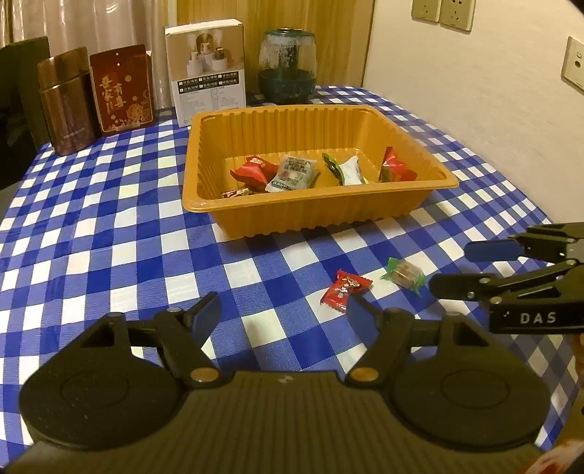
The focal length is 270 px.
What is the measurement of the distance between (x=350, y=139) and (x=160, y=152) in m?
0.296

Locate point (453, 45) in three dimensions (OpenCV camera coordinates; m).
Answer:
(0.357, -0.396, 0.395)

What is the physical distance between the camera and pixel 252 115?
1.142 ft

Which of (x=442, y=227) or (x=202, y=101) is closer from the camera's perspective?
(x=442, y=227)

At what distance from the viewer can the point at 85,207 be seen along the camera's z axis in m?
0.278

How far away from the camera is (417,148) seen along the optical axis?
0.294m

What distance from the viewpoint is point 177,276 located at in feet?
0.740

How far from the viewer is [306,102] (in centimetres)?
55.4

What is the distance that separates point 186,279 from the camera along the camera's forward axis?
0.734 feet

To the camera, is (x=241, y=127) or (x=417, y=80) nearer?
(x=241, y=127)

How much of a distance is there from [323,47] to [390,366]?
73.2 centimetres

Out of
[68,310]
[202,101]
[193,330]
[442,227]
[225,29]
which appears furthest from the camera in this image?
[202,101]

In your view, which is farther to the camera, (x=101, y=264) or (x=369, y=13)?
(x=369, y=13)

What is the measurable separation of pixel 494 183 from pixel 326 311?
414 mm

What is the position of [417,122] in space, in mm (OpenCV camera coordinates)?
(299, -247, 535)

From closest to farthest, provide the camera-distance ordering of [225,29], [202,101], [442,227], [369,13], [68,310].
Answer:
[68,310], [442,227], [225,29], [202,101], [369,13]

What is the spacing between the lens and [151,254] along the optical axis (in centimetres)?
24.0

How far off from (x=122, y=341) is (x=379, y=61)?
2.608 ft

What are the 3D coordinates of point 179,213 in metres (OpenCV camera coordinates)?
(-0.116, -0.019, 0.283)

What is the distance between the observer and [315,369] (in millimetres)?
175

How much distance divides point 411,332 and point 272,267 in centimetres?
17.0

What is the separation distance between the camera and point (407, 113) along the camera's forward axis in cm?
57.3

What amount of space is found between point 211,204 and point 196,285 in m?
0.074
